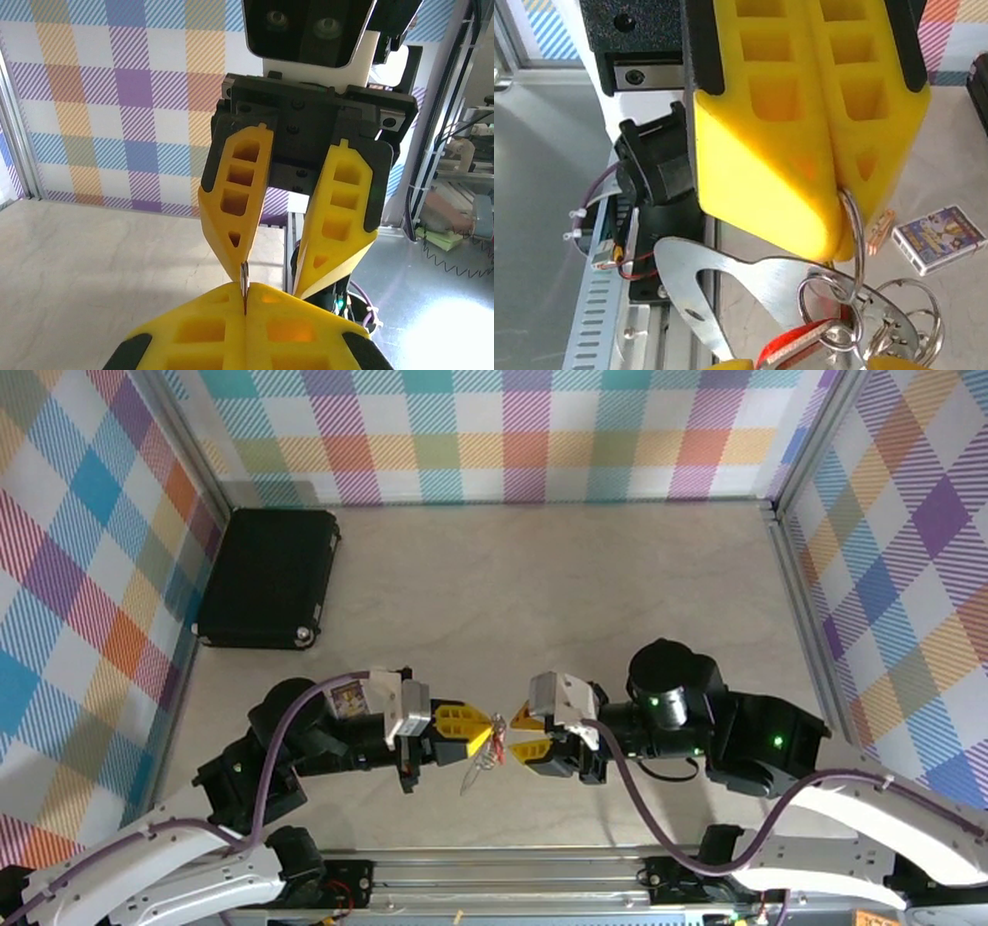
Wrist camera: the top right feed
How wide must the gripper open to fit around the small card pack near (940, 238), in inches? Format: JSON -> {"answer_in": 2.4}
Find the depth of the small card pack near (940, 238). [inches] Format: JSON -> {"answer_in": 20.8}
